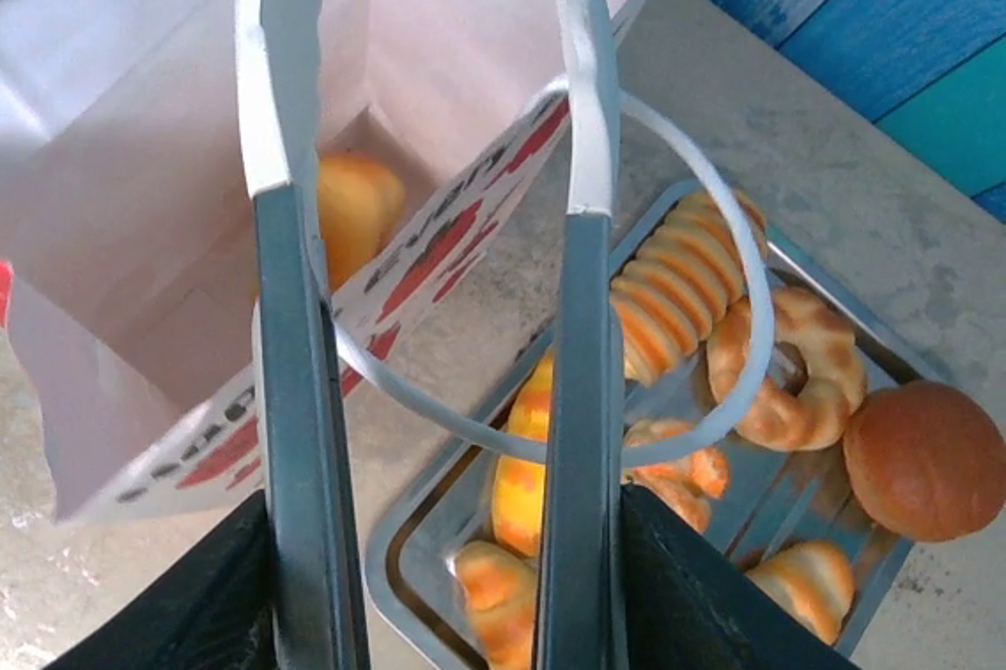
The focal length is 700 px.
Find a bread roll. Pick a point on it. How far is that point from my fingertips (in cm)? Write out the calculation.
Where the fingertips would meet: pixel (450, 521), depth ≈ 9.6 cm
Bread roll: pixel (925, 449), depth ≈ 39.7 cm
Ahead = object depth − fingertip depth = 39.7 − 9.6 = 30.1 cm
Right of the fingertips ≈ 28.0 cm
Down from the fingertips ≈ 6.2 cm
Straight-line distance = √(ahead² + right² + down²) = √(30.1² + 28.0² + 6.2²) = 41.6 cm
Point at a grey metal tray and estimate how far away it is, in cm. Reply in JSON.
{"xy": [783, 500], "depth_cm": 43.3}
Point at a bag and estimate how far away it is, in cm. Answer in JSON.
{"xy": [55, 137], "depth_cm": 22.2}
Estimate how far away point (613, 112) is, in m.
0.111
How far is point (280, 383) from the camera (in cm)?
8.8
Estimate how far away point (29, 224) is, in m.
0.237
